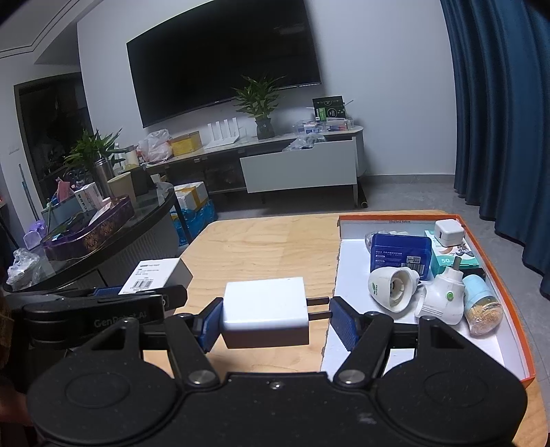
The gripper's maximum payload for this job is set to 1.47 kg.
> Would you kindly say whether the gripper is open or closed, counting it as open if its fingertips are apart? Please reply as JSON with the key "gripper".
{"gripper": "open"}
> how wide the thing at pixel (x=264, y=313) is? Use a full sentence.
Side to side, the width of the thing at pixel (x=264, y=313) is about 43 mm.
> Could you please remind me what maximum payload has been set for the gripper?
The maximum payload is set to 1.47 kg.
> If I drew a straight line from the orange-rimmed tray at pixel (x=495, y=285) to the blue box at pixel (x=400, y=253), how long would it be? Reply in plain English.
Straight-line distance, the orange-rimmed tray at pixel (x=495, y=285) to the blue box at pixel (x=400, y=253): 147 mm.
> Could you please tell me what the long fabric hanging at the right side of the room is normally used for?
It is a curtain, normally used to block light or give privacy.
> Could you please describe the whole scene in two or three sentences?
A black gripper reaches over a light wooden table, with a white boxy item between its fingertips. To the right is a shallow tray with a white inside and an orange rim, holding boxes, a white bottle and other small items. Behind the table are a large dark wall screen, green potted plants, a cluttered counter and a blue curtain.
